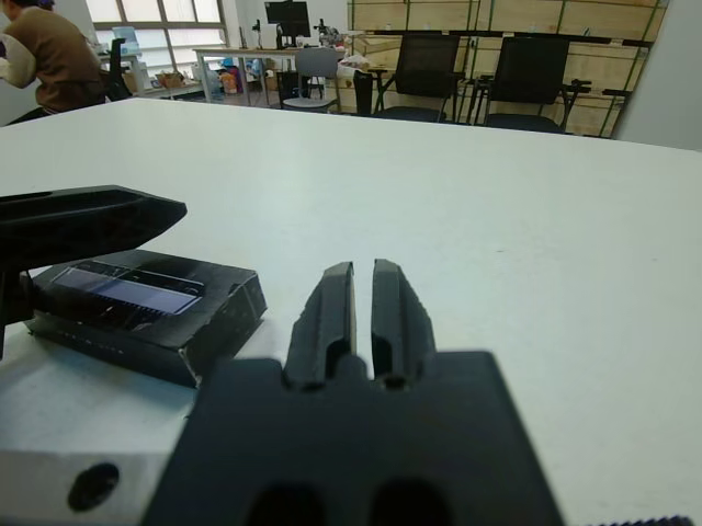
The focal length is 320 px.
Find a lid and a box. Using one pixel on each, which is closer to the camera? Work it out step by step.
Lid: pixel (144, 287), depth ≈ 15.5 cm
Box: pixel (166, 341), depth ≈ 13.0 cm
Comparison: 13.0 < 15.5
Answer: box
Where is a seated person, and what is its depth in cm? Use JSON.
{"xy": [38, 56], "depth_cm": 161.4}
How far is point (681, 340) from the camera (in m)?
0.17
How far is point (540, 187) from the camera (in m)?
0.35
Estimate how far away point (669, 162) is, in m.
0.43
